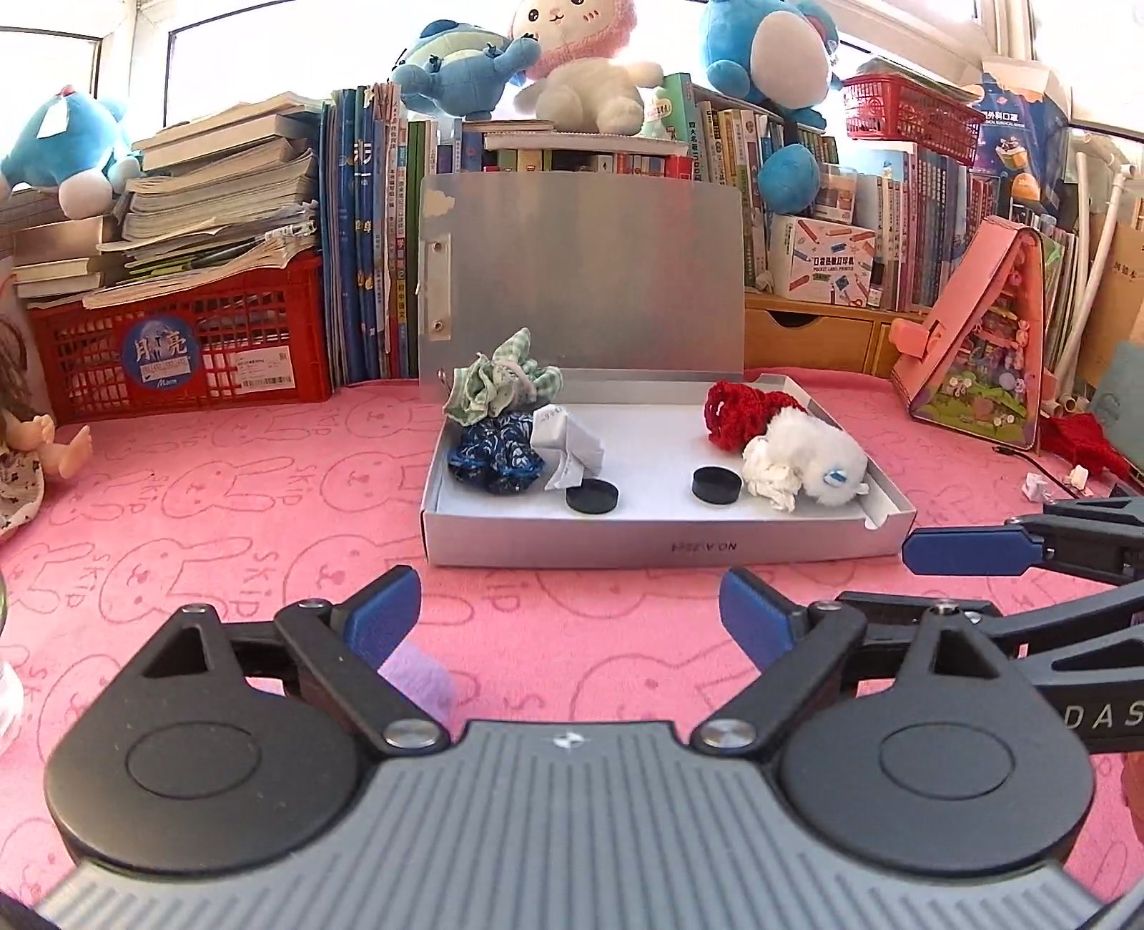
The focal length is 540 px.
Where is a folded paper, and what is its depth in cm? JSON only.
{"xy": [568, 448], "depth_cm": 33.6}
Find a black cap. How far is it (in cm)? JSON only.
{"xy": [592, 495], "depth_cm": 32.9}
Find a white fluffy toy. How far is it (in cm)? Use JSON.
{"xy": [809, 462], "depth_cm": 31.6}
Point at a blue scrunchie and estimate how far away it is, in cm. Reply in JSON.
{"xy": [493, 458], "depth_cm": 33.1}
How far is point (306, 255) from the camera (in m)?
0.41
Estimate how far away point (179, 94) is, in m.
0.47
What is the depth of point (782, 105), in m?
0.50
